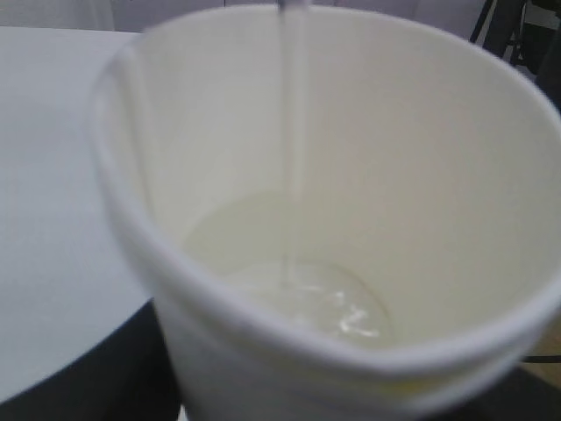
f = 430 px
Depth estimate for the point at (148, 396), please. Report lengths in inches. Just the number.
2.9

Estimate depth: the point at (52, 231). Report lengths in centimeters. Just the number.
27.9

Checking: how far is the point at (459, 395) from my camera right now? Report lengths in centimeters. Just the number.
6.7

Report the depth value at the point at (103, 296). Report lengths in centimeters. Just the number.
24.3

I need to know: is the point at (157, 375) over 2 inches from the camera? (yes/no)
Yes.

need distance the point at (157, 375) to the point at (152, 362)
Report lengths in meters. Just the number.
0.003

